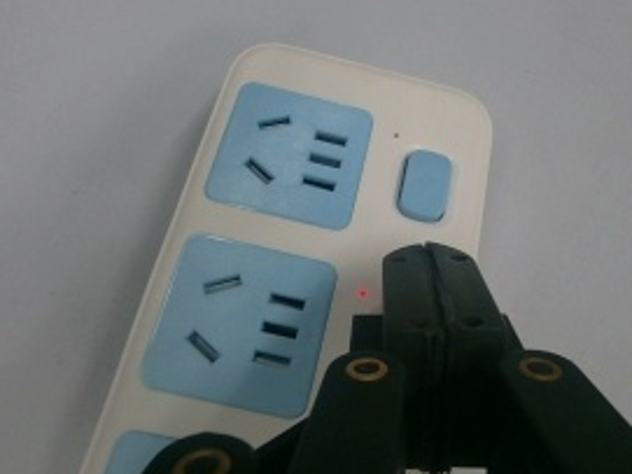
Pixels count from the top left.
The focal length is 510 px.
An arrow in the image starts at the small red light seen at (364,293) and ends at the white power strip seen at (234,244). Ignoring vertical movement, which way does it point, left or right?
left
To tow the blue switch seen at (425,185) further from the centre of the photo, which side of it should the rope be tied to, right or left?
right
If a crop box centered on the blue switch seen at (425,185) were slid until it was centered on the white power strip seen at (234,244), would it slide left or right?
left
